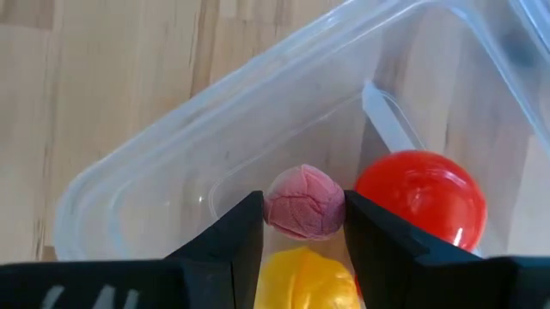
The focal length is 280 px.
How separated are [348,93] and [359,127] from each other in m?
0.018

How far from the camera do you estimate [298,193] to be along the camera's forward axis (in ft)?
0.324

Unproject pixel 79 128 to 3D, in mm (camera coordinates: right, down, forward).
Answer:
(-113, -16, 156)

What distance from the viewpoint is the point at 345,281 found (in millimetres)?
129

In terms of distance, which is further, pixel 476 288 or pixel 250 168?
pixel 250 168

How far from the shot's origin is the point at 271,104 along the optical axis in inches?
5.80

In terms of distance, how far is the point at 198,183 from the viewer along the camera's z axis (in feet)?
0.495

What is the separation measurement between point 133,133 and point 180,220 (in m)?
0.054

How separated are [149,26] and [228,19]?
44 millimetres

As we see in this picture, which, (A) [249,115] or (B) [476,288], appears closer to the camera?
(B) [476,288]

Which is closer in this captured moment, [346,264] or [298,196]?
[298,196]

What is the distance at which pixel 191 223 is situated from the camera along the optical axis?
153mm

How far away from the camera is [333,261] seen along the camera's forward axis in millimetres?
137

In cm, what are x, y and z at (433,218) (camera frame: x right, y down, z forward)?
(5.9, 2.4, 10.6)

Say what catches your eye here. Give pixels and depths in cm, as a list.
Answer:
- pink fruit (302, 203): 9.8 cm
- tupperware (172, 163): 15.1 cm
- red ball (422, 199): 10.8 cm

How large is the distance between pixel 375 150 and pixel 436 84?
0.045 metres

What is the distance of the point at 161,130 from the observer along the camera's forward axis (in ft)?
0.497

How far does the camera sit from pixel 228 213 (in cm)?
8.5
